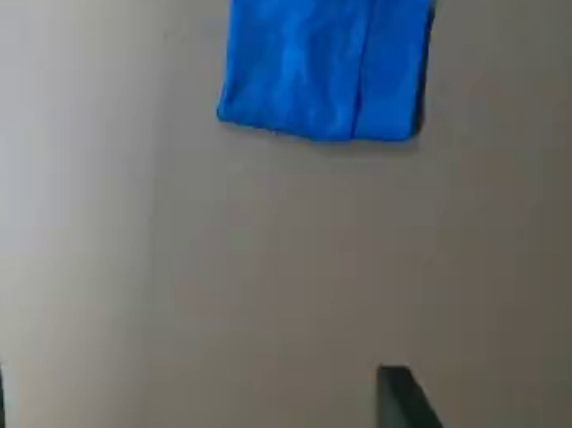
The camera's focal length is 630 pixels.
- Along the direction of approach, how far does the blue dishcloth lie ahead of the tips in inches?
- 16.1in.
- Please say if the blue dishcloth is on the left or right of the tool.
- Right.
